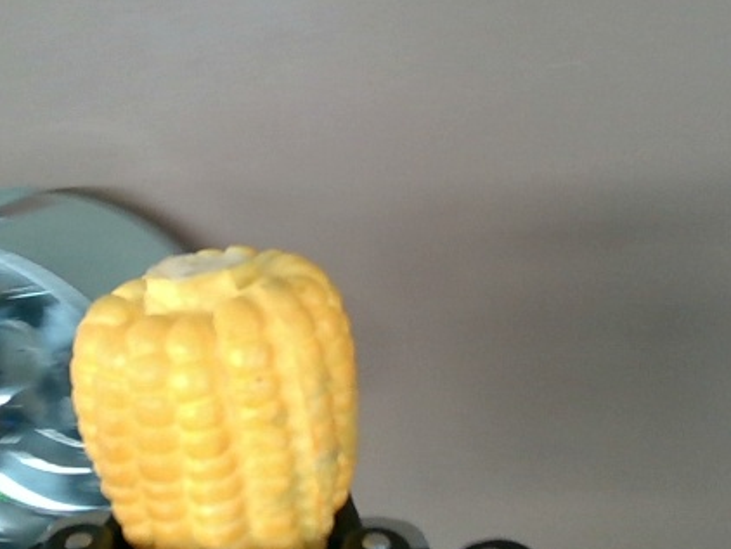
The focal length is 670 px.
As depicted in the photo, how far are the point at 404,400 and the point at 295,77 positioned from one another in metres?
0.218

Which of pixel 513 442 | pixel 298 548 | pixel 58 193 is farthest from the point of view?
pixel 513 442

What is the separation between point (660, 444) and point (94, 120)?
413mm

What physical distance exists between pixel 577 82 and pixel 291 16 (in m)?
0.169

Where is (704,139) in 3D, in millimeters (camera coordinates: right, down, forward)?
(187, -76, 389)

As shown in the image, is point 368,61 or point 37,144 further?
point 37,144

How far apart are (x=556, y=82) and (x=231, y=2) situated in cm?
19.6

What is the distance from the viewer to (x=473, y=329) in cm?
43.1

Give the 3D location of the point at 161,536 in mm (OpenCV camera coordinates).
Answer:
(-35, 45, 114)

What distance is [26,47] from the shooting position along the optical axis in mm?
408

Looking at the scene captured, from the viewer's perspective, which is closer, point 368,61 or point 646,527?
point 368,61

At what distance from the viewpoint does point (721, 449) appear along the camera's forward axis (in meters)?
0.437

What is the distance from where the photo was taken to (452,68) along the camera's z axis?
39.0 centimetres

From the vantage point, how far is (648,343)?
1.388 ft

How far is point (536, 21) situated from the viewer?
0.380 m

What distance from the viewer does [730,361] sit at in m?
0.422

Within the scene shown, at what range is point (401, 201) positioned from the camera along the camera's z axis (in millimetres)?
413

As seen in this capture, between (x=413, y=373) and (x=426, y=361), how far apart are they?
0.040ft

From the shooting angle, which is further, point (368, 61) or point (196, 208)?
point (196, 208)

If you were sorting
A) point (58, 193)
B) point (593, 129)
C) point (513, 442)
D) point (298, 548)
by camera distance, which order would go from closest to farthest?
point (298, 548) → point (593, 129) → point (58, 193) → point (513, 442)

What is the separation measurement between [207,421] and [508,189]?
1.078 ft

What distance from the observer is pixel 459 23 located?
1.257 ft

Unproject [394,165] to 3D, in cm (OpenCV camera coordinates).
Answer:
(1.6, -6.6, 40.8)
